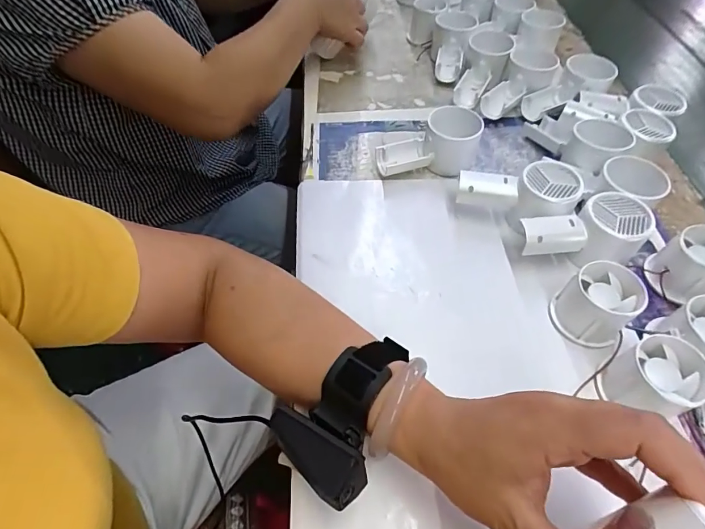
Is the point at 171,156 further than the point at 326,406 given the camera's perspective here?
Yes

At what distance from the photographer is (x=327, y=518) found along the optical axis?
0.912 feet

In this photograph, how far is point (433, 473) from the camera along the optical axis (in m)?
0.226

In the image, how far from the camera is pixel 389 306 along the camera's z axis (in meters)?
0.386

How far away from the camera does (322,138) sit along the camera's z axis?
19.72 inches

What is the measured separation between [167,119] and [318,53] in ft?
0.864

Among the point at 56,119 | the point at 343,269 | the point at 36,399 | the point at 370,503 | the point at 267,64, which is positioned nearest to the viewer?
the point at 36,399

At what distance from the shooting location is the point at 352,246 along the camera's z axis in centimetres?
40.6

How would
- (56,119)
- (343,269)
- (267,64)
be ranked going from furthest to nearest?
(56,119), (267,64), (343,269)

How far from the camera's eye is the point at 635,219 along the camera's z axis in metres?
0.363

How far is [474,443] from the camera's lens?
8.29 inches

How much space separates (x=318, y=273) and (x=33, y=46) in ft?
1.143

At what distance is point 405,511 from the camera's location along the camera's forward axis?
275 millimetres

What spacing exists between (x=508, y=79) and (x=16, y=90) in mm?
578

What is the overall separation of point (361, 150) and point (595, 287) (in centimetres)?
28.4

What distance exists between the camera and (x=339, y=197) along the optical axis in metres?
0.443

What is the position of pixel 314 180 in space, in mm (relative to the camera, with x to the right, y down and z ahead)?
(-43, -93, 458)

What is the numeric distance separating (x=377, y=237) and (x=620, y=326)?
0.221 metres

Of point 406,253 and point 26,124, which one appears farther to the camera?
point 26,124

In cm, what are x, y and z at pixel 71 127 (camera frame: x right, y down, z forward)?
(-34.8, -16.9, 50.7)

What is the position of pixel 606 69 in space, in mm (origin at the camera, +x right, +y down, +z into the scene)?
(311, -239, 502)

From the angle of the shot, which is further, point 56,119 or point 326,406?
point 56,119

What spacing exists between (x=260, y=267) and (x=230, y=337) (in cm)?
5.9
